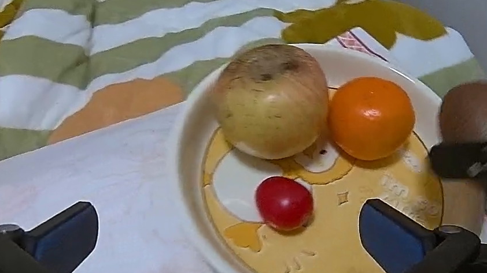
Starting from the centre of the picture, which direction leads away from the orange near (372, 119), left or right?
Answer: Left.
If the image is cropped to the columns between its left edge and the red tomato near (286, 205)'s center, is the orange near (372, 119)'s center inside the crop?
Answer: No.
